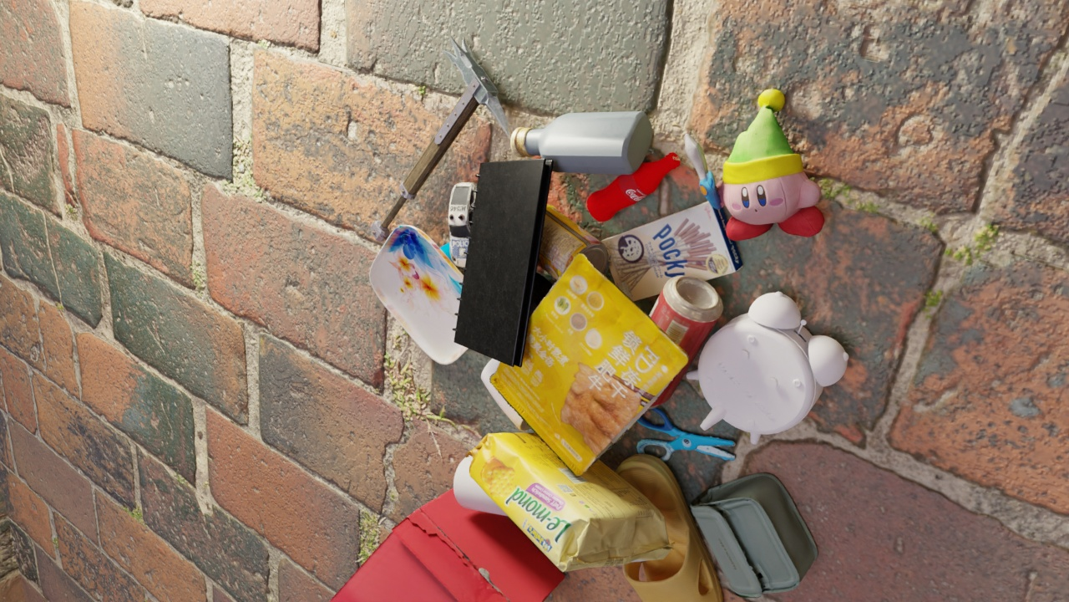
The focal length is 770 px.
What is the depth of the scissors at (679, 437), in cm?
92.9
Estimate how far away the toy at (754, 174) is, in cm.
76.2
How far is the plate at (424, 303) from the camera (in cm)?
108.0
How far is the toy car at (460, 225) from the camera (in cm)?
100.6
